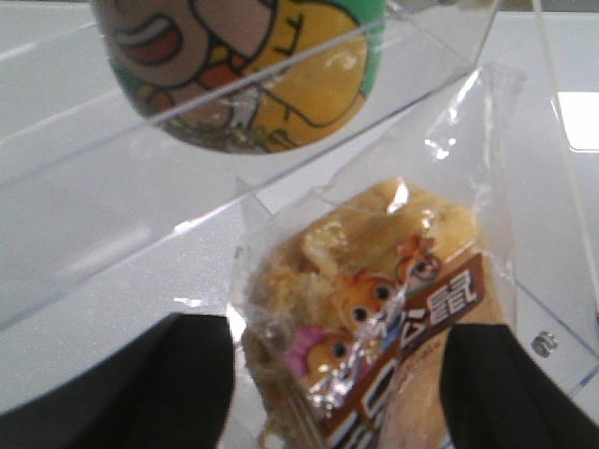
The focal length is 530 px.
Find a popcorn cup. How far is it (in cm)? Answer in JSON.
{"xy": [175, 51], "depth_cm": 10.2}
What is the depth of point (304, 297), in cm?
11.9
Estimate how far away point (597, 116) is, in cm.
43.6
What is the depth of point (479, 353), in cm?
10.0
